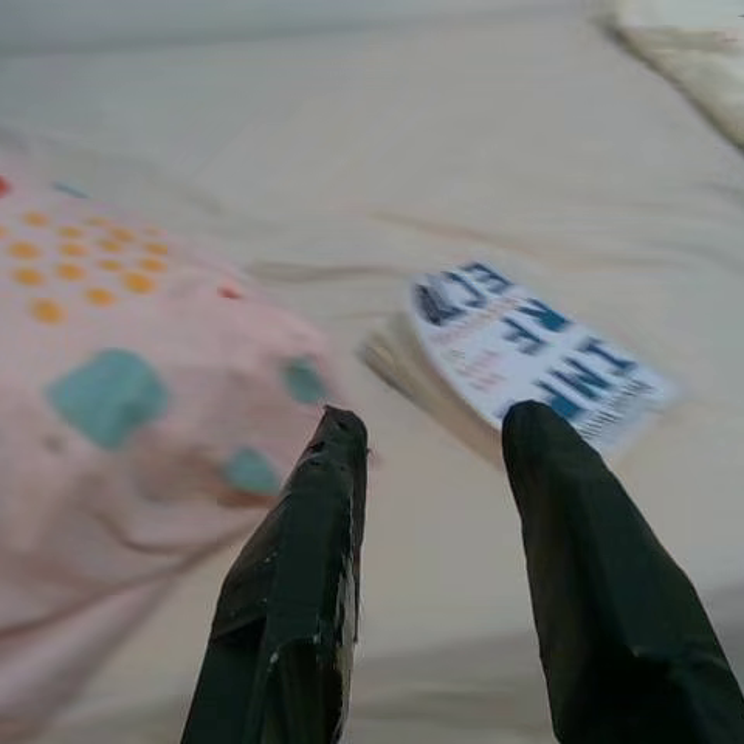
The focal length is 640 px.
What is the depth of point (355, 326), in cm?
51.8
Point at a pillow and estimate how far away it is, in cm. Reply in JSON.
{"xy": [95, 406], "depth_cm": 31.5}
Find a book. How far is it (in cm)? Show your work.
Pixel: (475, 344)
Edges: (404, 305), (625, 447)
Span in the image = √((625 - 404)² + (447 - 305)²) = 263 px
Physical span ≈ 17.9 cm
Depth = focal length · physical span / span in the image = 640 · 17.9 / 263 = 43.6 cm
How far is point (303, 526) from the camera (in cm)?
7.1
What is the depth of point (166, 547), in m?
0.367
